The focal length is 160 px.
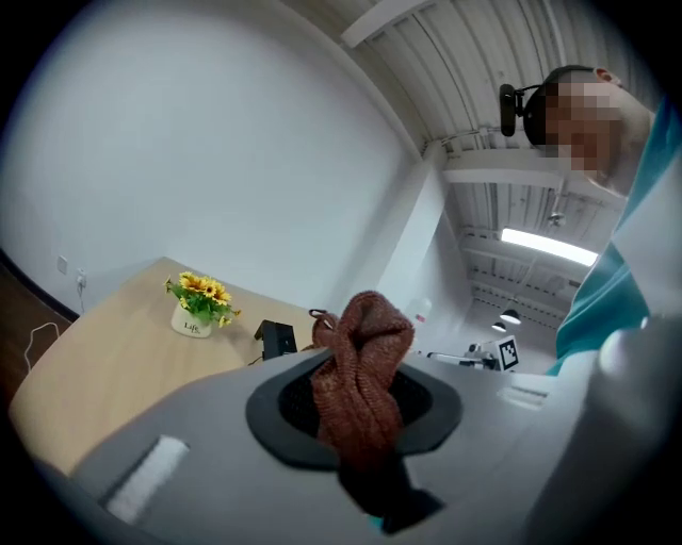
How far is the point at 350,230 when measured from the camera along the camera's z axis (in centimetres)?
121.8

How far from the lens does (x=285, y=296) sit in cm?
105.0

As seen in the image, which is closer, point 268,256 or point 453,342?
point 268,256

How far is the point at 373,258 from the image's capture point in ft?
4.48

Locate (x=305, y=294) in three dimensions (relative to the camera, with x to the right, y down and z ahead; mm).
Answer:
(-282, 180, 1143)

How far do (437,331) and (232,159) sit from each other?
4.25 metres

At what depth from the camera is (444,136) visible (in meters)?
1.26

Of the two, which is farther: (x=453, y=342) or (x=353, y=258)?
(x=453, y=342)

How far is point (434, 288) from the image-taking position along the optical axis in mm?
2481

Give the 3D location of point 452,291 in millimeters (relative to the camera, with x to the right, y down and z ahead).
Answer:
(2337, 465, 3088)

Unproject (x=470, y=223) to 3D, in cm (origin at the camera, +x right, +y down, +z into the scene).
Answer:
(207.6, -77.1, 219.9)

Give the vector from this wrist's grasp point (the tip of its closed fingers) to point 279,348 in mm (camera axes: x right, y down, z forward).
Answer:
(-210, 196, 347)

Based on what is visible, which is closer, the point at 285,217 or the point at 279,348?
the point at 279,348

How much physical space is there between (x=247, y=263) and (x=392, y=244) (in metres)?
1.07

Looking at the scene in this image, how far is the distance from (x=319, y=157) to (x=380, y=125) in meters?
0.73

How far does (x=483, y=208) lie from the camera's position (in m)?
1.78

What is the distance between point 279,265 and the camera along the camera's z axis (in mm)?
977

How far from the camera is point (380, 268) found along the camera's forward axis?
4.188 feet

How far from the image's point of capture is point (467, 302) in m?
4.26

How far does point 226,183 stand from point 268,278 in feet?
1.95

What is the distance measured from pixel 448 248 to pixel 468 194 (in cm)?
95.3

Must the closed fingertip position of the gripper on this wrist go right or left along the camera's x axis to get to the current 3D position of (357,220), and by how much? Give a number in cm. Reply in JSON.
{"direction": "right", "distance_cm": 9.7}

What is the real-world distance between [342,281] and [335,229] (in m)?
0.43

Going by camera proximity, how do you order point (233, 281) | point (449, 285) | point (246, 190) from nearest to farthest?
point (246, 190)
point (233, 281)
point (449, 285)

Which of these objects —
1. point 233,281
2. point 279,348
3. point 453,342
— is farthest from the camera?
point 453,342

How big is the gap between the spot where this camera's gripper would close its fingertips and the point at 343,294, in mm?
1265

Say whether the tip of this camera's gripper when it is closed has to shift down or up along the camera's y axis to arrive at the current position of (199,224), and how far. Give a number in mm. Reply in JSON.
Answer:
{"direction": "up", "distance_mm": 291}
